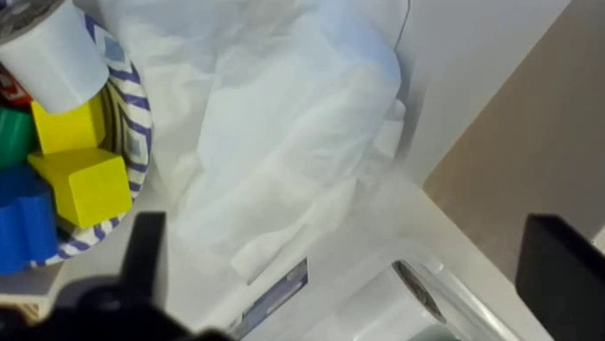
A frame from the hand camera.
Depth check: is the patterned bowl located at (132, 115) in front of the surface at (373, 208) from the camera's point of view? (yes/no)
Answer: Yes.
Depth check: is the surface at (251, 99) in front of the surface at (582, 222) from the camera's point of view? (yes/no)
Answer: No.
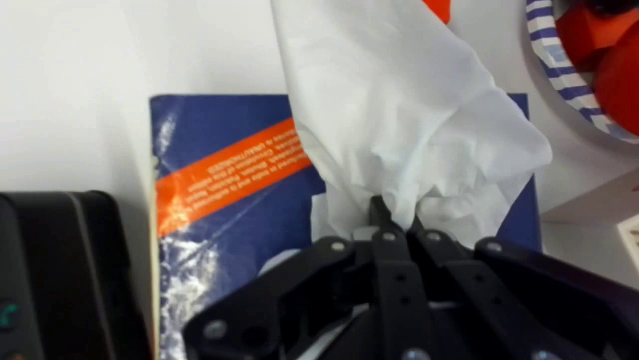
Depth check: is the white paper towel located at (389, 100) in front of the surface at (373, 235) from the camera's point of view? (yes/no)
Answer: No.
